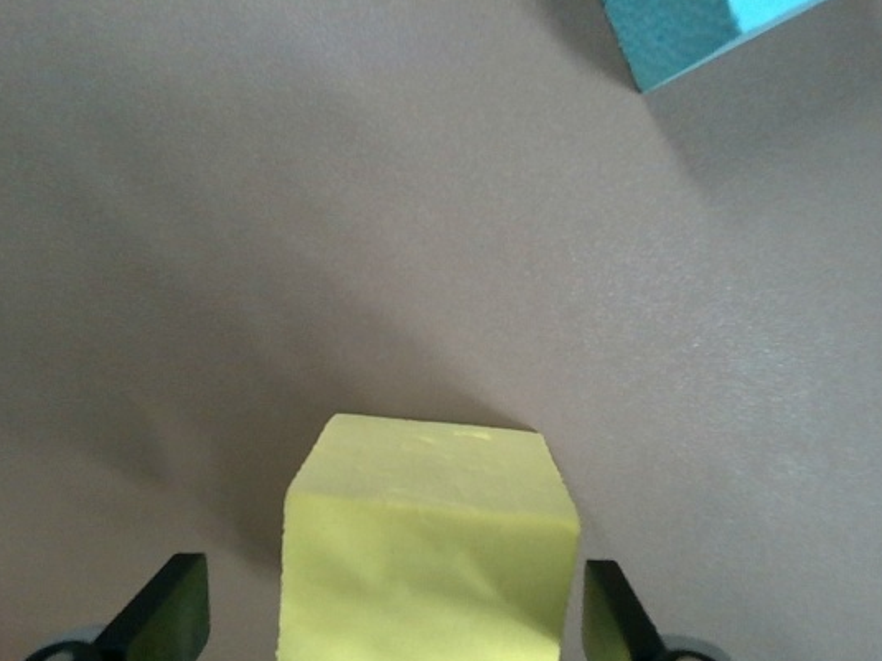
Question: How far would my fingertips travel in a straight line to get to the block near (x=424, y=592) in millimetres? No need to be exact.
Answer: The gap is 34 millimetres.

